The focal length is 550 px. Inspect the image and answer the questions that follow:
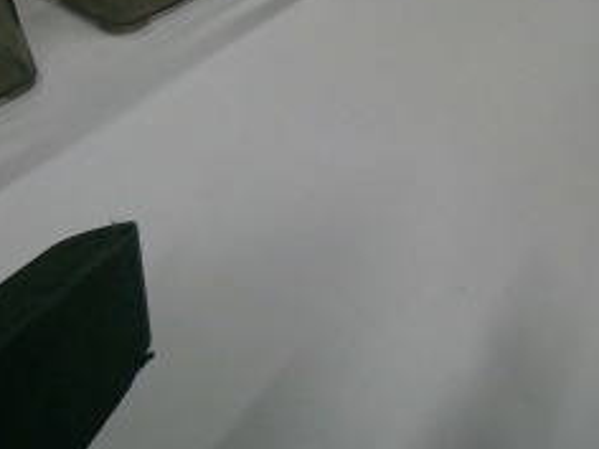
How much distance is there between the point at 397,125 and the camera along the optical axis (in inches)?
7.47

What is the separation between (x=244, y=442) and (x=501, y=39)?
19.1 cm

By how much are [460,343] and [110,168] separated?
114mm

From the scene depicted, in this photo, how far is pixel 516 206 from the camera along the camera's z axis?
0.554 ft

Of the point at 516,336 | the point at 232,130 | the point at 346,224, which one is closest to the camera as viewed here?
the point at 516,336

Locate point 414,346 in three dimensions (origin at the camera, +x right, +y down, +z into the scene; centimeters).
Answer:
(3.0, 3.1, 13.9)

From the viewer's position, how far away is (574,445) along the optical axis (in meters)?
0.12

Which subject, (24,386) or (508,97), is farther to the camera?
(508,97)

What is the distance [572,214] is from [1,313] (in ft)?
0.52

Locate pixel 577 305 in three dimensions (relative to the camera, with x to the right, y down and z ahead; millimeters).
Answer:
(78, 23, 148)

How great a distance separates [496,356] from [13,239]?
0.13 m

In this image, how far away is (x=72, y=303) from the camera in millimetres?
73

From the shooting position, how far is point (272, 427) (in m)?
0.13

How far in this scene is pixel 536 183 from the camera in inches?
6.90

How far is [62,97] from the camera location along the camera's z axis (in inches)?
7.52

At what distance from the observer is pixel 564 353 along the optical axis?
13.9cm

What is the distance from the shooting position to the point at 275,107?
0.19 metres

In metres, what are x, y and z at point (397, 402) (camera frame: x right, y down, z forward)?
(0.023, 0.042, 0.131)

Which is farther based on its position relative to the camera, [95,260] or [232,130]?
[232,130]

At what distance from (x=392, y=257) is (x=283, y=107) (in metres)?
0.07

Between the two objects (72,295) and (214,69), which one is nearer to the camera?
(72,295)

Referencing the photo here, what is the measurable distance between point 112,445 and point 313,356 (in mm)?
47

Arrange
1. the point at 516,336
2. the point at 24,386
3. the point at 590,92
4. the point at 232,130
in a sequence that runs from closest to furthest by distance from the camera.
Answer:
the point at 24,386
the point at 516,336
the point at 232,130
the point at 590,92
